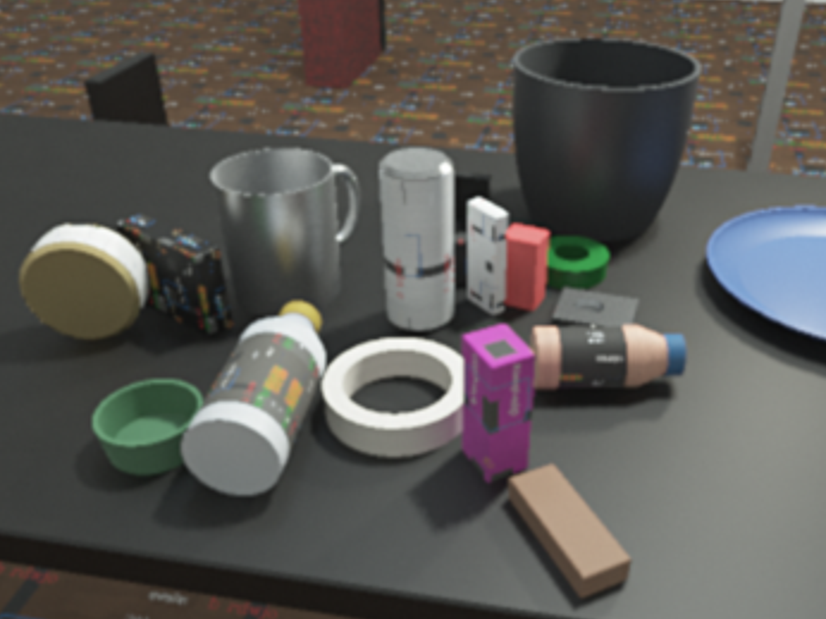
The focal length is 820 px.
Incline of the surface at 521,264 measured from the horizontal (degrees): 90°
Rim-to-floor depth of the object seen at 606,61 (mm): 145 millimetres
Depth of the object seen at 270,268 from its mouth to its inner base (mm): 103 millimetres
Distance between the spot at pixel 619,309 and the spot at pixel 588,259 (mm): 72 millimetres
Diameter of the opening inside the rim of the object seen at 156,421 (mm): 61 millimetres
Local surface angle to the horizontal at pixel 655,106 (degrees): 89°
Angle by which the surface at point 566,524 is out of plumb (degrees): 90°
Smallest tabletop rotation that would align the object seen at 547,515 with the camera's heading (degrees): 21°
